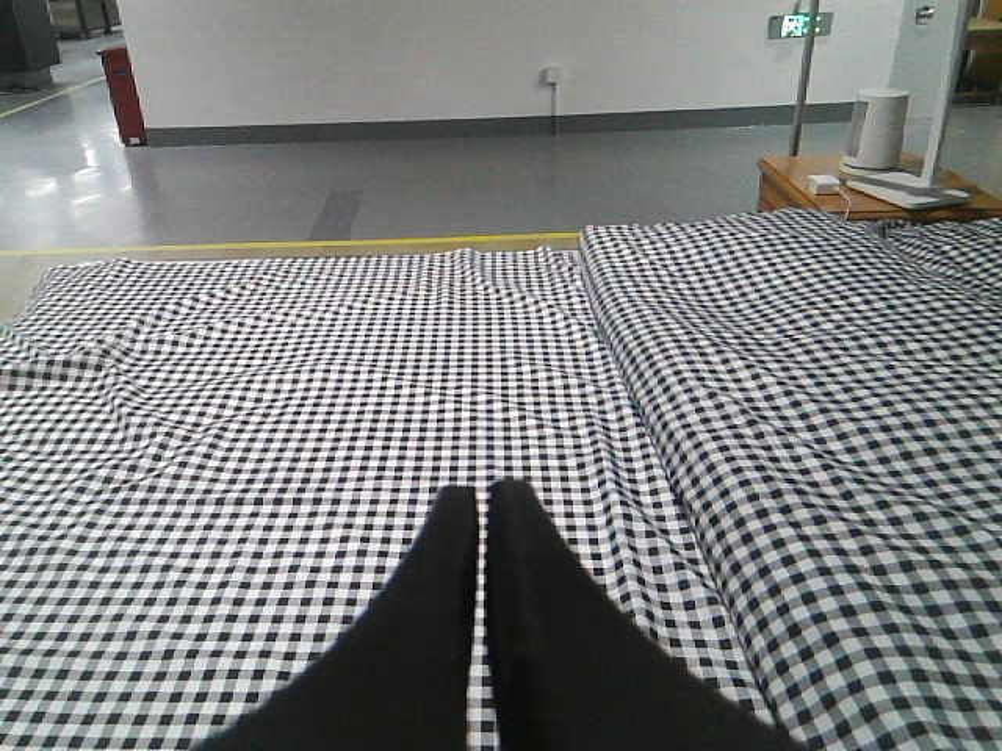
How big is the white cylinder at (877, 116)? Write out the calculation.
Actual span ≈ 18.8 cm
Opposite edges: (870, 169), (881, 88)
Apparent span = √((881 - 870)² + (169 - 88)²) = 82 px
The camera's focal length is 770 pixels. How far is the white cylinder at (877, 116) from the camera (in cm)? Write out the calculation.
Depth = focal length · actual span / apparent span = 770 · 18.8 / 82 = 176.5 cm
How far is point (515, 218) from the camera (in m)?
3.484
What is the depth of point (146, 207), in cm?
379.3
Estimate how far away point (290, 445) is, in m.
0.944
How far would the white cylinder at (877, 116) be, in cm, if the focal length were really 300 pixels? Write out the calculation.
Depth = focal length · actual span / apparent span = 300 · 18.8 / 82 = 68.8 cm
